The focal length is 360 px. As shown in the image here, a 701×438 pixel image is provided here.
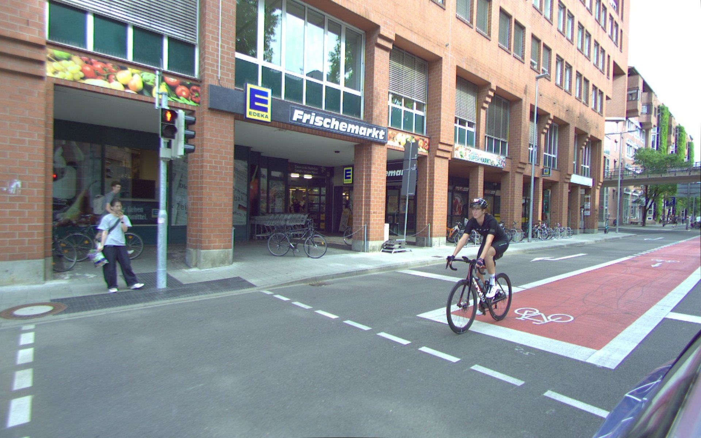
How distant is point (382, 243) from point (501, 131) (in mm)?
10864

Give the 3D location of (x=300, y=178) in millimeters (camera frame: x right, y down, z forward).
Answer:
(-2550, -1981, 20317)

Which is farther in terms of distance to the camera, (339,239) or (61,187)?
(339,239)

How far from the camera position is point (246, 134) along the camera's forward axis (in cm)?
1168

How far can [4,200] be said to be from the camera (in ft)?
21.0

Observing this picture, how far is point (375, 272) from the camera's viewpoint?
929 cm

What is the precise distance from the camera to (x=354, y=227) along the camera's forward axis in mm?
12830

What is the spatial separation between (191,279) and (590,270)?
34.0 feet

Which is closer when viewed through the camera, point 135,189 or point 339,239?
point 135,189

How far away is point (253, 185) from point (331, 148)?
371 cm

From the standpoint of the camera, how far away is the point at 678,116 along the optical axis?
70515 millimetres

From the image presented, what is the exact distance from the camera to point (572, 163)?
24439 mm

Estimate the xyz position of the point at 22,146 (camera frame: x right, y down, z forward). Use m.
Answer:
(-5.81, -1.18, 6.50)

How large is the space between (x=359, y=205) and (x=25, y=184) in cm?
872

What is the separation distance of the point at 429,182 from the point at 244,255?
8.17 m

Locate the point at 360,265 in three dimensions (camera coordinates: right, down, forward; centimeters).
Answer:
(38, 129, 945)

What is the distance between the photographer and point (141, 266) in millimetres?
8545

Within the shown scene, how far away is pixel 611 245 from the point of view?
61.2ft

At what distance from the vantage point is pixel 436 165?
48.4 ft

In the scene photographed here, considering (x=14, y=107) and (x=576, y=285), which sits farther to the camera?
(x=576, y=285)

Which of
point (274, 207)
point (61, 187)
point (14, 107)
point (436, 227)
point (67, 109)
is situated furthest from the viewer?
point (274, 207)

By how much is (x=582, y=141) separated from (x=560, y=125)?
4.12 metres

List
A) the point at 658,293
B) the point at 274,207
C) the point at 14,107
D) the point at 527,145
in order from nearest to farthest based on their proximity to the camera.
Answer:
the point at 14,107 < the point at 658,293 < the point at 274,207 < the point at 527,145
